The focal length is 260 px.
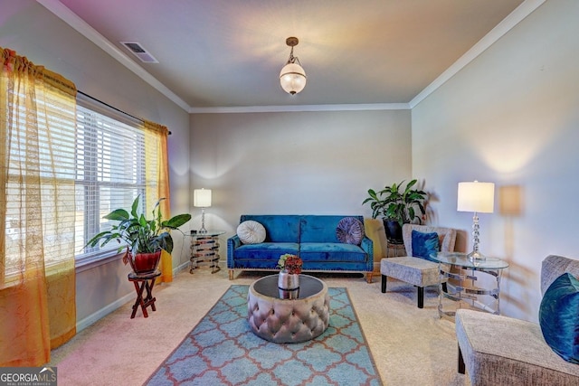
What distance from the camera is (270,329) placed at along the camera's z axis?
2.26 metres

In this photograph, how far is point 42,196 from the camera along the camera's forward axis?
80.7 inches

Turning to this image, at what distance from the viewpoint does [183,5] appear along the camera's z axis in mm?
2234

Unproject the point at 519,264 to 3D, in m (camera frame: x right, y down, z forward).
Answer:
(2.13, 0.66, 2.44)

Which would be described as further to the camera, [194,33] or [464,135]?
[464,135]

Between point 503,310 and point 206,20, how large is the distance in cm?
398

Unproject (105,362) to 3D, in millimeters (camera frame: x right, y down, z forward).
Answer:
(-1411, 1297, 2021)

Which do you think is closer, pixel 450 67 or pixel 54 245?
pixel 54 245

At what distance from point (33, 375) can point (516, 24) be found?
484 cm

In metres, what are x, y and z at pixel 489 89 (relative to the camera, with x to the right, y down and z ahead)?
(2.13, -1.10, 2.80)

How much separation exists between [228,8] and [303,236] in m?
3.32

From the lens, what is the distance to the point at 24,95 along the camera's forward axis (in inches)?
76.2

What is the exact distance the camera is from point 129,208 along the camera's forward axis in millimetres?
3367

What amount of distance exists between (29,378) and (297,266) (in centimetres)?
209

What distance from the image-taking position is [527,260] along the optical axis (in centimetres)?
235

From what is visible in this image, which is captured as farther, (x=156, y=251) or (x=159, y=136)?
(x=159, y=136)

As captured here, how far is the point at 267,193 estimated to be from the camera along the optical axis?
4.86m

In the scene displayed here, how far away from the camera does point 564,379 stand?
1.28 m

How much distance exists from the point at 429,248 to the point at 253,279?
2.50 m

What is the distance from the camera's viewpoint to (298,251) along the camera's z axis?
396cm

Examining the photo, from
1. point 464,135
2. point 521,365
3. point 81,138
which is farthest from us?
point 464,135

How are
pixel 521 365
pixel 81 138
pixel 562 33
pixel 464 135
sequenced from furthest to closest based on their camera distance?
pixel 464 135
pixel 81 138
pixel 562 33
pixel 521 365

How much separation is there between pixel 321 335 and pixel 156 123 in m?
3.51
